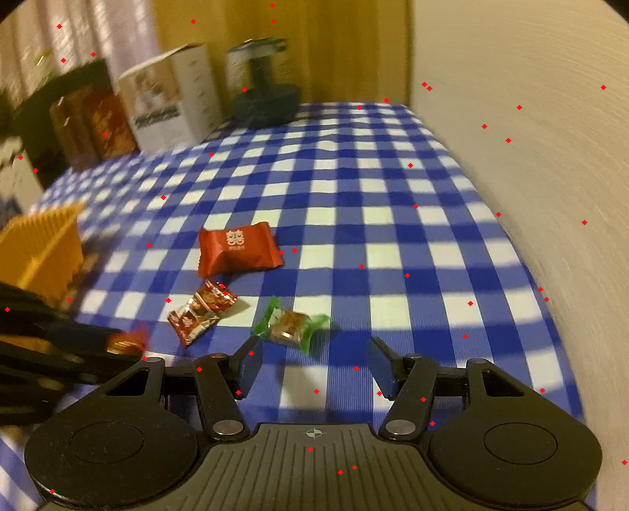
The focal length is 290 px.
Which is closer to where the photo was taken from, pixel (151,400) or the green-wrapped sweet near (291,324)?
Pixel (151,400).
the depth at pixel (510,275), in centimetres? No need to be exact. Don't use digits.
Twenty centimetres.
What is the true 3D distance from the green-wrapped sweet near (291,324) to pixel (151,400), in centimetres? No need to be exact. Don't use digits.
Thirteen centimetres.
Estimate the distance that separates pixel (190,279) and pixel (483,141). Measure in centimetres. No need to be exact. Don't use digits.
Thirty-four centimetres.
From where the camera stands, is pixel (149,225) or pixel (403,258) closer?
Pixel (403,258).
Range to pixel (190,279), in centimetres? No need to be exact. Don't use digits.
Twenty-four centimetres.
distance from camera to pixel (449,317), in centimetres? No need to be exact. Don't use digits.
Nineteen centimetres.
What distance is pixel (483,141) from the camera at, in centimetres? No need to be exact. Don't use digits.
Twenty-seven centimetres.
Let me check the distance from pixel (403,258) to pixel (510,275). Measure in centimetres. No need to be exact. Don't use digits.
Nine centimetres.
